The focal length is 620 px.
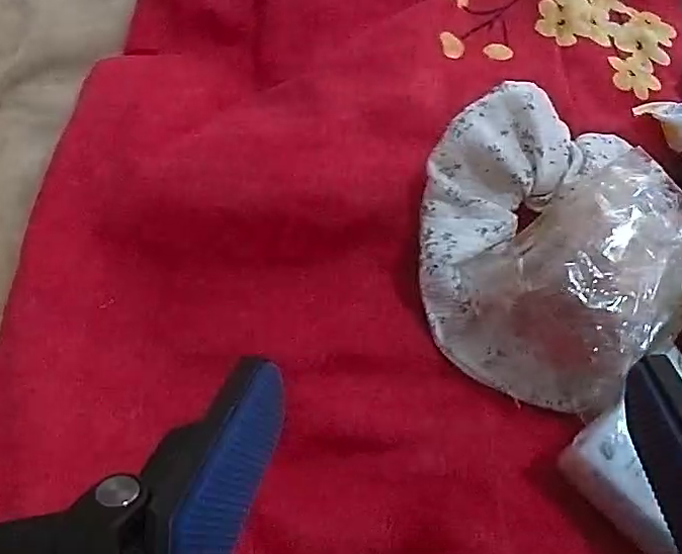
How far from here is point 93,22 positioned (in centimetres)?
26.3

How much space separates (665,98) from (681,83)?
1.5cm

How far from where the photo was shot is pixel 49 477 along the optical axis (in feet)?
0.569

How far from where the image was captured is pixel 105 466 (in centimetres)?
18.0

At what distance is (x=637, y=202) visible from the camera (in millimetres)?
178

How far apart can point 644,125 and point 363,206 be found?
0.403 ft

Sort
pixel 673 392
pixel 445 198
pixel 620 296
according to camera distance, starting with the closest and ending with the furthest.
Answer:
pixel 673 392 < pixel 620 296 < pixel 445 198

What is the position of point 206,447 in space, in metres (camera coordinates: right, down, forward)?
(-0.022, 0.027, 0.095)

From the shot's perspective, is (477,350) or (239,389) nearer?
(239,389)

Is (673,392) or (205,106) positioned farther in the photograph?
(205,106)

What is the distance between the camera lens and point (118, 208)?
0.210 m

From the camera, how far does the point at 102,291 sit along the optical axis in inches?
7.99

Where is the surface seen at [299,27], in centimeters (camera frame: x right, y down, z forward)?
(-2.0, -10.4, 24.8)

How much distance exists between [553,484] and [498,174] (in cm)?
10.2

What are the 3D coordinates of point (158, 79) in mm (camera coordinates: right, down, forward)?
(-77, -78, 238)

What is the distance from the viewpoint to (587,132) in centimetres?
22.6

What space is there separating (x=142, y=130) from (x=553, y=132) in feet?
0.489

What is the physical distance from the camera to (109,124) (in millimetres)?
220

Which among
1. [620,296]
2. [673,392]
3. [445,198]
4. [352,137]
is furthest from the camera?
[352,137]

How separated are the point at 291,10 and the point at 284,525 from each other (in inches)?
7.91

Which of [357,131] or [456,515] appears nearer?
[456,515]

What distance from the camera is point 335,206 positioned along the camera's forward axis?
0.208m

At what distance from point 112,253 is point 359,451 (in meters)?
0.106
